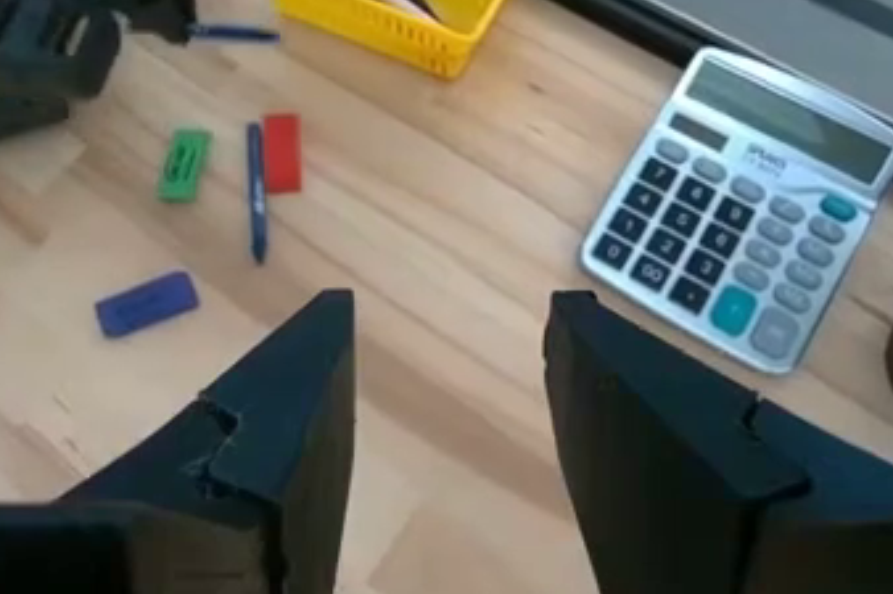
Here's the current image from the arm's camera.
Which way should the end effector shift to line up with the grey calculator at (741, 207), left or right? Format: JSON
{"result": "right"}
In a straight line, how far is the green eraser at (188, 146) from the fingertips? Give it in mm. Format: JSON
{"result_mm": 401}
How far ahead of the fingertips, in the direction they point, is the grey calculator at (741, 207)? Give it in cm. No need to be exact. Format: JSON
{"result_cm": 32}
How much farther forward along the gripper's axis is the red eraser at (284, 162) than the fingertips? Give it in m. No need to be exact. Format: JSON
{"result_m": 0.36}
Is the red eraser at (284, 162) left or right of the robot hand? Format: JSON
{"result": "left"}
